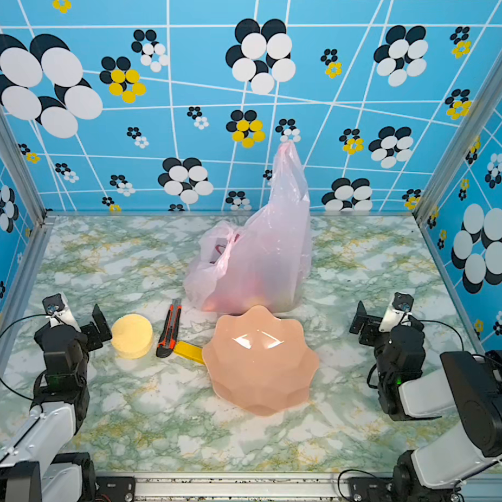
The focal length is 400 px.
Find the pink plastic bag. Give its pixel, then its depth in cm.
(259, 262), 90.1 cm
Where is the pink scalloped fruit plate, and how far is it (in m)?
(258, 361), 0.927 m
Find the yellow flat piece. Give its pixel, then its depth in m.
(186, 350), 0.938 m
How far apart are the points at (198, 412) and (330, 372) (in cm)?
31.6
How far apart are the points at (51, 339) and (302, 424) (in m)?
0.54
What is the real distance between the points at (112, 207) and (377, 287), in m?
0.81
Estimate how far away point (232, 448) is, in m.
0.81
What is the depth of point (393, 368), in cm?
74.4
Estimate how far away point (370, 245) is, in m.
1.16
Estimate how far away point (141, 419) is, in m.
0.85
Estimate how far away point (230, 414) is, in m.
0.85
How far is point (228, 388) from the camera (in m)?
0.86
